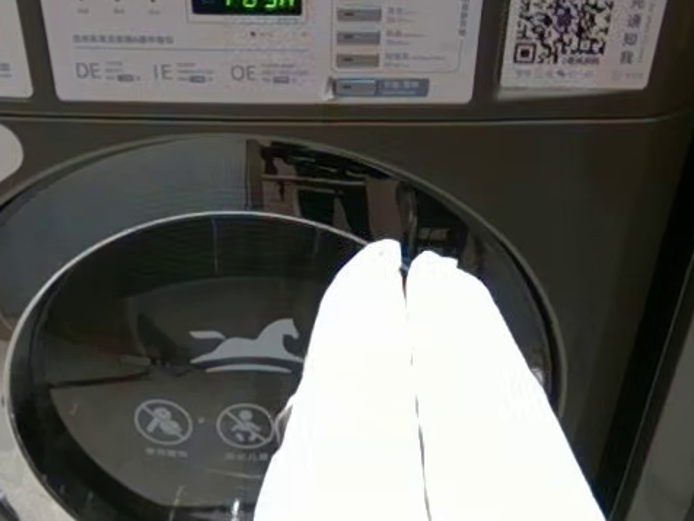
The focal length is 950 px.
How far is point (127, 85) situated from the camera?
2.142 feet

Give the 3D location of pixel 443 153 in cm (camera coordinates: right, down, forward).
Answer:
(6.8, -7.4, 69.4)

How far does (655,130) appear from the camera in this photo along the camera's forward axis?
2.288 feet

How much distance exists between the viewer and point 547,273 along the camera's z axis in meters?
0.762

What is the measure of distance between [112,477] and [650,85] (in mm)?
586

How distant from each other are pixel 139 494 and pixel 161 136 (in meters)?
0.400

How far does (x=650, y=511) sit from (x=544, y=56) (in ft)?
1.622

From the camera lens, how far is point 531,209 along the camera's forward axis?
2.384 ft

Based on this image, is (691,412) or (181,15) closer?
(181,15)

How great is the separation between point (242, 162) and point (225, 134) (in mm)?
27

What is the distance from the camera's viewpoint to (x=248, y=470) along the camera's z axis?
0.886m

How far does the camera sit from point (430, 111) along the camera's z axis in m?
0.671

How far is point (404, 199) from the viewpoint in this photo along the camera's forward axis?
2.365 ft

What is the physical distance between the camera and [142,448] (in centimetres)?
87.6

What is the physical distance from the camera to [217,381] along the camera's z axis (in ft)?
2.725

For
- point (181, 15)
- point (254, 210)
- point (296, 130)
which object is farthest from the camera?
point (254, 210)

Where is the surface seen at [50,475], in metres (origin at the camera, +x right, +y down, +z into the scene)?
(-0.278, 0.201, 0.884)

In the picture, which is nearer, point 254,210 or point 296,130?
point 296,130

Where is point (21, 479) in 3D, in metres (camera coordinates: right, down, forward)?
(-0.305, 0.204, 0.879)

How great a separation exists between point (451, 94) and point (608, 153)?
128 mm

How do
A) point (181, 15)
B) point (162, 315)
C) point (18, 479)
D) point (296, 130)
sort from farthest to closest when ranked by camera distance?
point (18, 479) > point (162, 315) > point (296, 130) > point (181, 15)

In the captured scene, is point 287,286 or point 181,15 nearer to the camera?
point 181,15

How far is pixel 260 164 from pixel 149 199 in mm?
89
